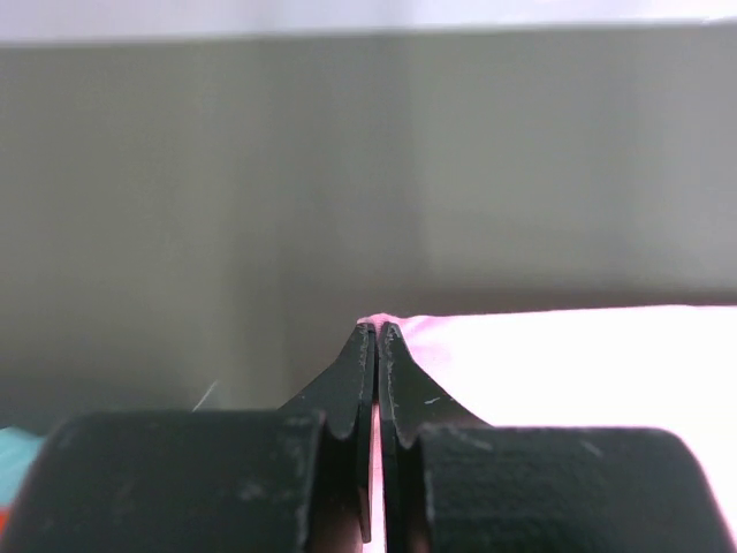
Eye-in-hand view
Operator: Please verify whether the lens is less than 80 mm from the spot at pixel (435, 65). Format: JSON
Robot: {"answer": false}
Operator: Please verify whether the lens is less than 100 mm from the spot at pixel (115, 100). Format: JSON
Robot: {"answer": false}
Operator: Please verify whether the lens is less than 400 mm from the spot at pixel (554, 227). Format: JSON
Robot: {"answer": true}
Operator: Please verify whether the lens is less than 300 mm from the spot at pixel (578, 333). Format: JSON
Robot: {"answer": true}
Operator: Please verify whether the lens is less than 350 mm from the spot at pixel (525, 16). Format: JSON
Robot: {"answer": true}
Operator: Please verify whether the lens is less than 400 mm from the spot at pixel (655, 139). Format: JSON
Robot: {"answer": true}
